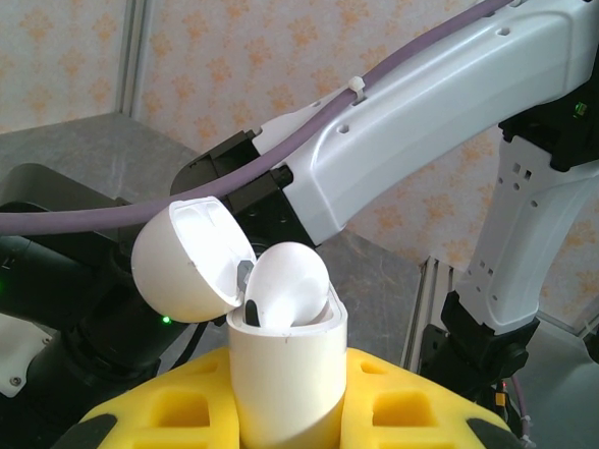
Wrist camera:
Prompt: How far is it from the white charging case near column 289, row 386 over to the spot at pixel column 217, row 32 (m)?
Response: 0.816 m

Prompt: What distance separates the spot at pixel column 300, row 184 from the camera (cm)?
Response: 19.2 cm

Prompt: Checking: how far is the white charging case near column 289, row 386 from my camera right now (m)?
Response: 0.062 m

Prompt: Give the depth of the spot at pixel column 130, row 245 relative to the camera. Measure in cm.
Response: 19.4 cm

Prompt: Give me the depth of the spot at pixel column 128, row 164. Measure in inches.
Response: 26.9 in

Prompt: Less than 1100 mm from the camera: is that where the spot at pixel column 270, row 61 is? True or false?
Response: True

